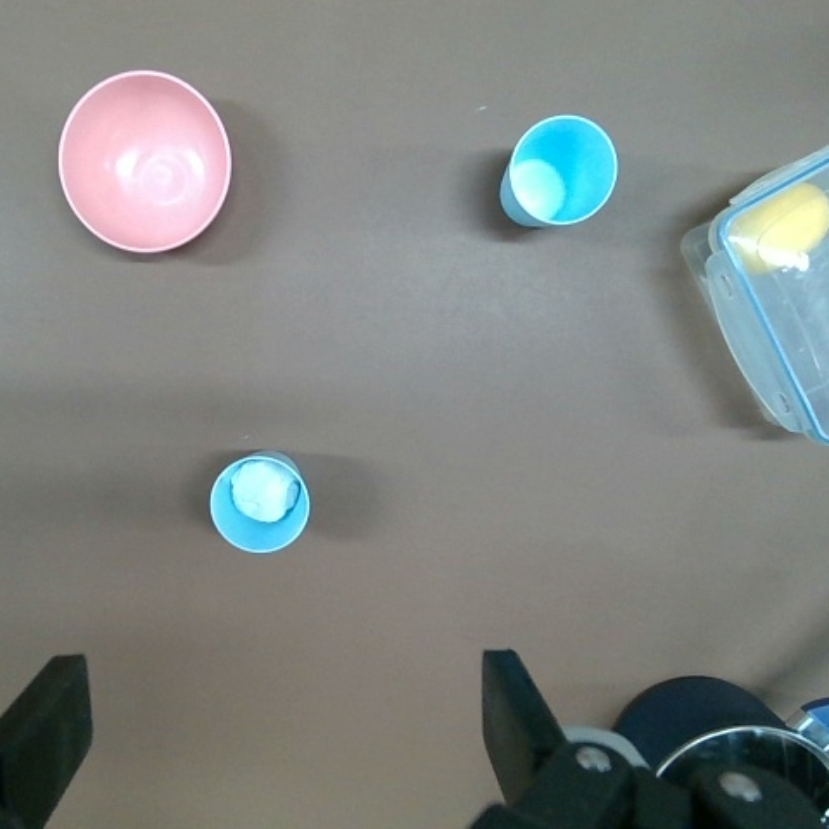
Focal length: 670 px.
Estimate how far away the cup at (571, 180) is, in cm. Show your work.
Actual size ~ 8.4 cm
Opposite edges: (513, 151), (607, 198)
Size in the image = sqrt((607 - 513)**2 + (198 - 151)**2) = 105 px
Distance from the camera = focal length * actual size / size in the image = 670 * 8.4 / 105 = 53.6 cm
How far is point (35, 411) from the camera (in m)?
0.590
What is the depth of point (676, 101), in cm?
53.6
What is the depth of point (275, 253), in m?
0.564
